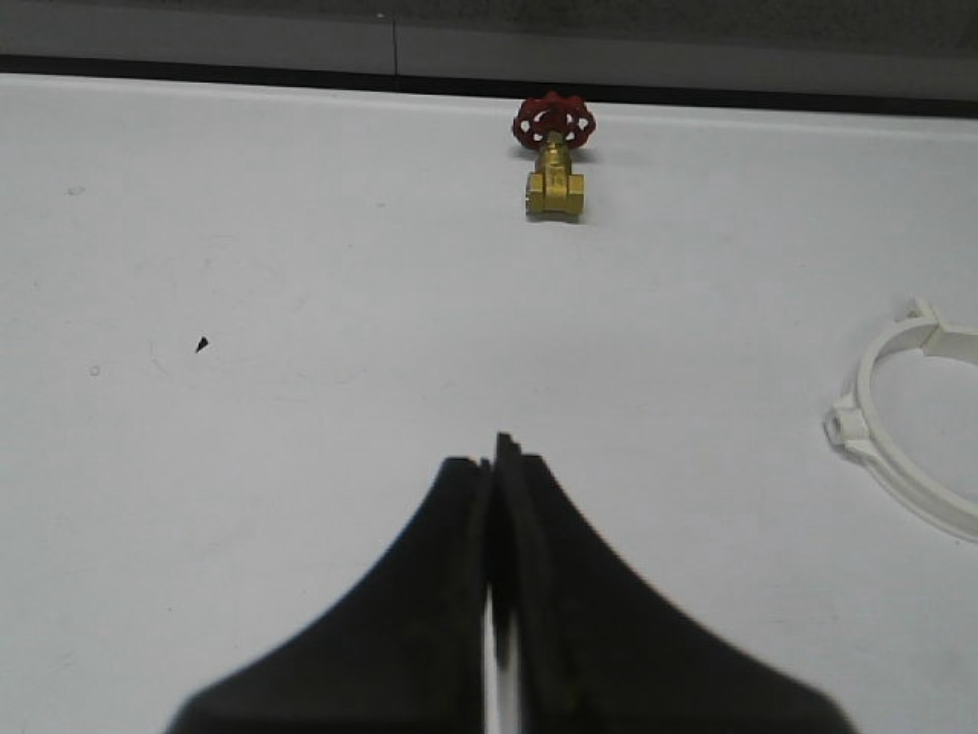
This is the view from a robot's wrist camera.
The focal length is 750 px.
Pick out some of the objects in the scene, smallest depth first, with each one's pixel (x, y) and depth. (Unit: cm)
- white plastic ring: [853, 424], 36.1 cm
- brass valve with red handle: [552, 126], 47.6 cm

